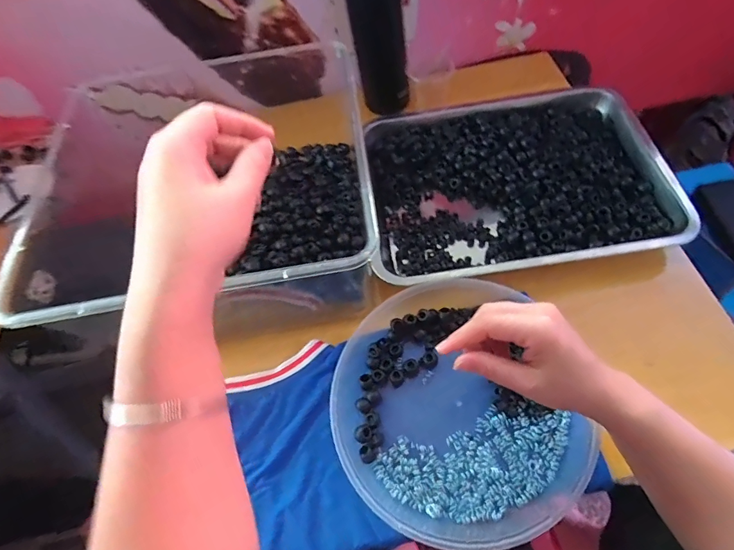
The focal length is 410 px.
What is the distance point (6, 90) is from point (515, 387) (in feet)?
2.590

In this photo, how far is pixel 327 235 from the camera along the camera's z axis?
0.453m

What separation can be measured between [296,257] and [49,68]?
496mm

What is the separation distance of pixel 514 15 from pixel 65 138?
69.0cm

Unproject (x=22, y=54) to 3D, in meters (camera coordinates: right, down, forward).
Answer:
(-0.459, -0.297, 0.613)

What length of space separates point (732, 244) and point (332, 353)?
1.865ft

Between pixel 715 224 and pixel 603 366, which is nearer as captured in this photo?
pixel 603 366

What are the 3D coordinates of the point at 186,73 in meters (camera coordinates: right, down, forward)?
(-0.261, -0.295, 0.642)

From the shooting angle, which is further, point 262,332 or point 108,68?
point 108,68

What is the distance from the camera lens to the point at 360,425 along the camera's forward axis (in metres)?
0.378

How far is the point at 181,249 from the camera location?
216mm

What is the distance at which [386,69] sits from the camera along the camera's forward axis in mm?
601

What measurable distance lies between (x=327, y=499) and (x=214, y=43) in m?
0.616

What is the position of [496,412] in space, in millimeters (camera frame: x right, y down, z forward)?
(123, 129, 367)

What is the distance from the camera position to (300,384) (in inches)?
16.25

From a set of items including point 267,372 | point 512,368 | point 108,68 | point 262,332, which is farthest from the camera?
point 108,68

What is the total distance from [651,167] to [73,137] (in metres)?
0.764

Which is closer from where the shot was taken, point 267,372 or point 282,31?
point 267,372

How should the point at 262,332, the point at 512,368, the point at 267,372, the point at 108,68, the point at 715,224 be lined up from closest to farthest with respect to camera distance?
the point at 512,368, the point at 267,372, the point at 262,332, the point at 715,224, the point at 108,68

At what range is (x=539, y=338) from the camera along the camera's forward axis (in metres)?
0.268

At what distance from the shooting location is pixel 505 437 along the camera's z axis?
0.357 metres

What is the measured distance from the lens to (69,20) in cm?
58.6

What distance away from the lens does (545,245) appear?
43.3cm
